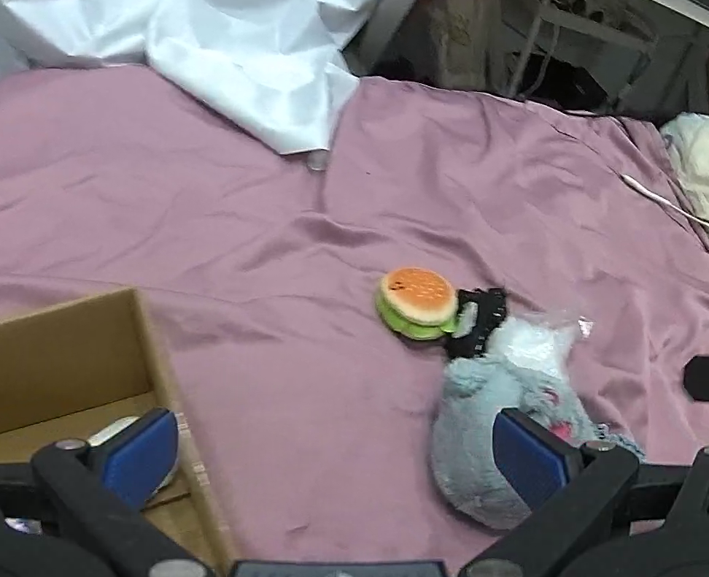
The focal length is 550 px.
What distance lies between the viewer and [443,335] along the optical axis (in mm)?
370

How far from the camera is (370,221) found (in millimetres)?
447

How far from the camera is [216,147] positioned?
481mm

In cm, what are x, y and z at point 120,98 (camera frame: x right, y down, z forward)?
(-24.2, -19.8, 50.4)

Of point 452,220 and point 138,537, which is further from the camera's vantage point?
point 452,220

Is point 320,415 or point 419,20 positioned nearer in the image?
point 320,415

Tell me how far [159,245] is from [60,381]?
0.504ft

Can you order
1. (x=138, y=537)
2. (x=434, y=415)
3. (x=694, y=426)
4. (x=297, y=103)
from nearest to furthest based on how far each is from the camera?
(x=138, y=537) → (x=434, y=415) → (x=694, y=426) → (x=297, y=103)

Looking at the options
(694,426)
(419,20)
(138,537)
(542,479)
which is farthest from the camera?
(419,20)

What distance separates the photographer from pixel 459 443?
10.93 inches

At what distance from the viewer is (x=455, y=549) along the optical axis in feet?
0.908

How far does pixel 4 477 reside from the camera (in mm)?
78

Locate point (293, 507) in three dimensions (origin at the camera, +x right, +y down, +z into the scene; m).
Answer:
(-0.033, 0.121, 0.282)

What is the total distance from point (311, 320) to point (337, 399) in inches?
2.50

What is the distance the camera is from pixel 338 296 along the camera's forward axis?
0.388 m

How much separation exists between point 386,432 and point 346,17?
57.2 centimetres

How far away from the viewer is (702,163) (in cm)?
57.9

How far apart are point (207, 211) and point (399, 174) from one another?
184 millimetres

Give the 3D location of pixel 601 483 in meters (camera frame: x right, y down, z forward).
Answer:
(0.043, 0.034, 0.084)

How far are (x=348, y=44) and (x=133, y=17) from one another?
30.8cm

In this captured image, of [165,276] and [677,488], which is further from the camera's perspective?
[165,276]

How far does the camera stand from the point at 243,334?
350 millimetres

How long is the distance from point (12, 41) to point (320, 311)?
0.532m
